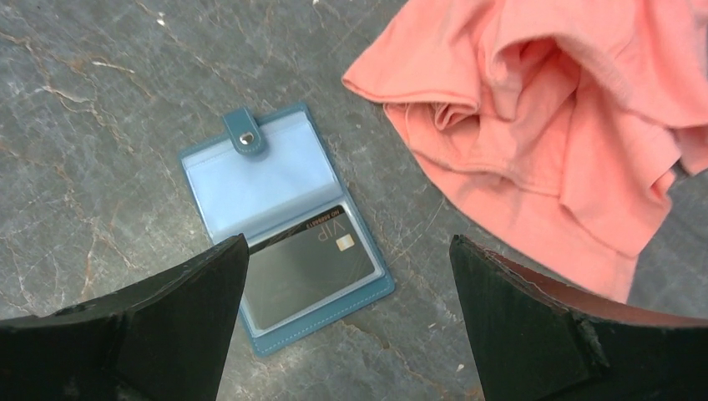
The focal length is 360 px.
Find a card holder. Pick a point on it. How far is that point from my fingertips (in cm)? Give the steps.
Where the fingertips would meet: pixel (348, 242), depth ≈ 15.0 cm
Card holder: pixel (269, 190), depth ≈ 25.4 cm
Ahead = object depth − fingertip depth = 25.4 − 15.0 = 10.4 cm
Right of the fingertips ≈ -5.7 cm
Down from the fingertips ≈ -2.5 cm
Distance = √(ahead² + right² + down²) = √(10.4² + (-5.7)² + (-2.5)²) = 12.1 cm
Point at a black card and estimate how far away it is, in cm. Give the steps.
Pixel: (311, 262)
Edge pixels: (283, 232), (317, 304)
Size in the image = √((317 − 283)² + (304 − 232)²) = 80 px
Actual size ≈ 5.4 cm
Depth = focal length × actual size ÷ size in the image = 360 × 5.4 ÷ 80 = 24.3 cm
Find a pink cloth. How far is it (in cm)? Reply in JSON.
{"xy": [542, 93], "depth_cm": 26.8}
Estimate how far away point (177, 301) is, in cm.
8.9
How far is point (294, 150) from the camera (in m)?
0.26
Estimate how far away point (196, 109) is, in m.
0.28
